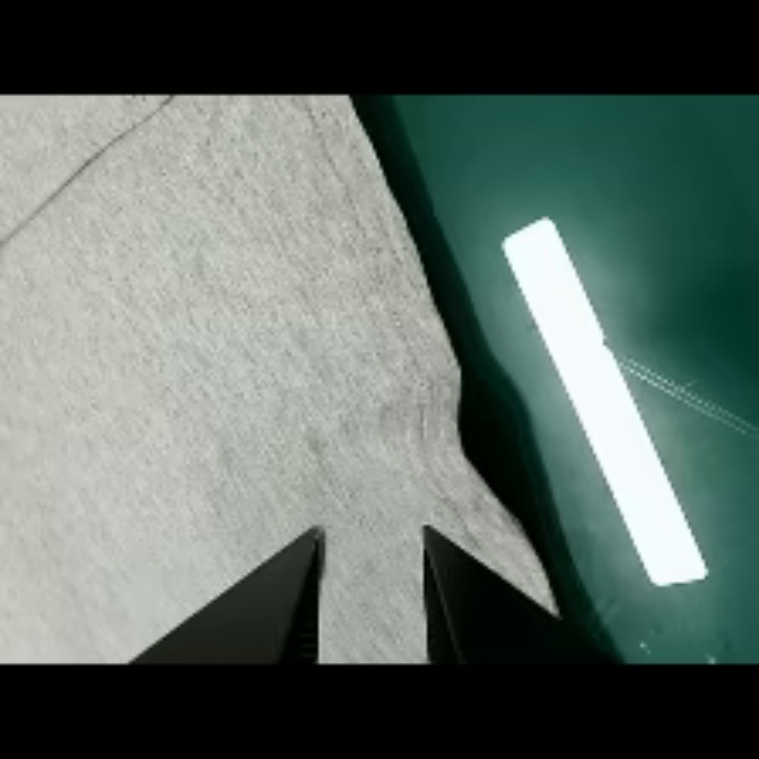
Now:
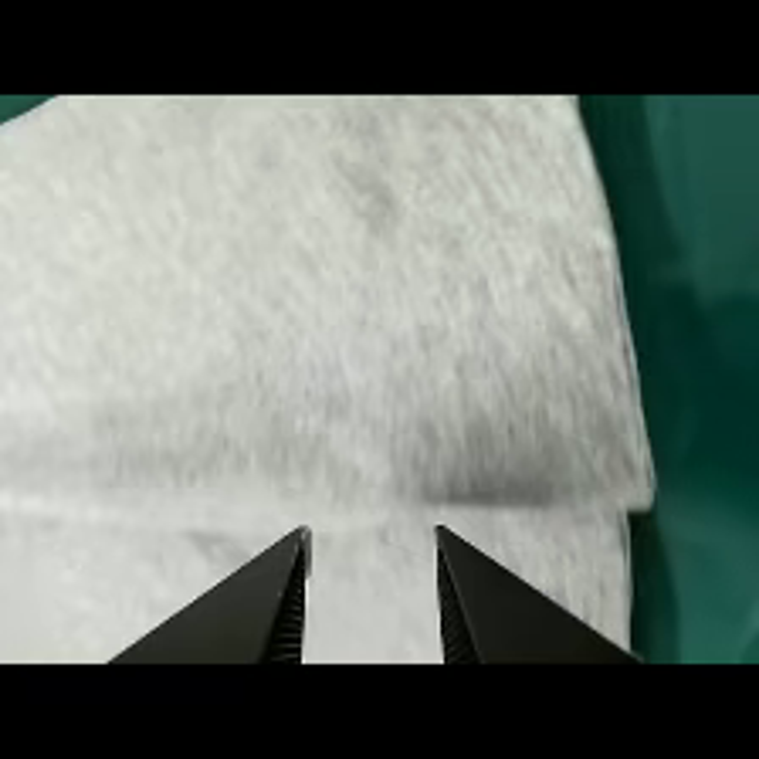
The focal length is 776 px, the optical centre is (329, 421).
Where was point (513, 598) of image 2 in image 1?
on the gripper
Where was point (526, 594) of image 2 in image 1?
on the gripper
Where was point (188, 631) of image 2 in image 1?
on the gripper
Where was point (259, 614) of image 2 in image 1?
on the gripper
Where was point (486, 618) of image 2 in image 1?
on the gripper
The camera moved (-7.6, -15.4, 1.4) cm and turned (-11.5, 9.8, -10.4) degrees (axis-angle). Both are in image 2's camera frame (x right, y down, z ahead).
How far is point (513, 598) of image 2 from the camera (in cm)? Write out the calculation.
Match in image 1: it moves with the camera, so can't triangulate
Estimated depth: about 12.5 cm
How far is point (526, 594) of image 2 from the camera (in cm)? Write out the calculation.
Match in image 1: it moves with the camera, so can't triangulate
Estimated depth: about 12.7 cm
